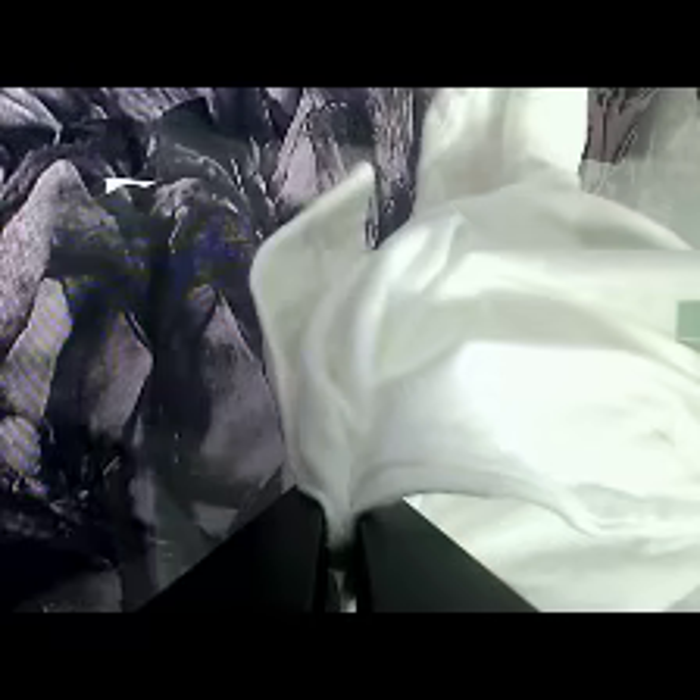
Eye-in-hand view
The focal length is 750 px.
depth check: the spot at (35, 476) vs the spot at (401, 173), which is farther The spot at (401, 173) lies farther out.
Depth to the spot at (179, 248), please. The camera is 21.0 cm from the spot at (179, 248).
Compute the depth difference, the spot at (395, 198) minus the spot at (189, 179). I'd say 7.4 cm.
Checking: how far is the spot at (104, 232) from my camera right now? The depth is 19.0 cm.
How far is the spot at (126, 473) from me, looking through this camera? Its depth is about 22.4 cm.
